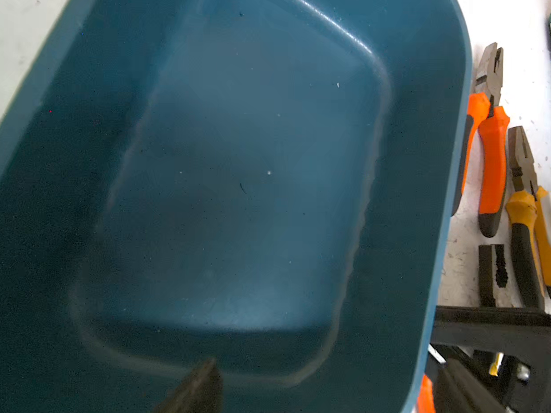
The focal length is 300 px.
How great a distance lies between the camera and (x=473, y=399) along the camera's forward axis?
0.218 feet

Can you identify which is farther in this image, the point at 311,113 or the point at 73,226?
the point at 311,113

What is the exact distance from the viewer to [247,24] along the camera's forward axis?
185 mm

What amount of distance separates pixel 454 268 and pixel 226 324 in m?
0.179

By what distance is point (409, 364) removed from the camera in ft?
0.418

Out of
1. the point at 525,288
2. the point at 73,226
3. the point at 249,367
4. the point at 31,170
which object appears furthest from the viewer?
the point at 525,288

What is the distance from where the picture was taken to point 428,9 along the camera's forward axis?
17.0 centimetres

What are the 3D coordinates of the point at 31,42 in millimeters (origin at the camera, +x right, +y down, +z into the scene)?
(-107, -70, 157)

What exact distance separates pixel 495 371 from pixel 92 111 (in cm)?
23.3

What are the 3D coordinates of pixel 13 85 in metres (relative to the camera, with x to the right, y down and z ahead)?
(-0.112, -0.050, 0.154)

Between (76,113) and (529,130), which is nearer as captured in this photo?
(76,113)

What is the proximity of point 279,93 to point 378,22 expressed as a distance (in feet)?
0.270

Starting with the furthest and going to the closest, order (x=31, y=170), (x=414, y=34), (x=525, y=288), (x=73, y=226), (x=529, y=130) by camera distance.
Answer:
(x=529, y=130) → (x=525, y=288) → (x=414, y=34) → (x=73, y=226) → (x=31, y=170)

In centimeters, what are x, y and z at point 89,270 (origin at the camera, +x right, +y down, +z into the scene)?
(-8.1, 2.7, 15.1)

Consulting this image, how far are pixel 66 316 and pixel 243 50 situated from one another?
0.500ft

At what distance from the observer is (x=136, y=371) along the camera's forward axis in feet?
0.493

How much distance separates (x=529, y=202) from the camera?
0.739 ft

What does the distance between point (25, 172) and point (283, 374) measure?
0.462ft

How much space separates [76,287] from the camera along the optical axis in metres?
0.149

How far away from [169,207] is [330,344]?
0.117 m

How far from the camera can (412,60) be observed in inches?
7.63

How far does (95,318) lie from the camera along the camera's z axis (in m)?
0.150
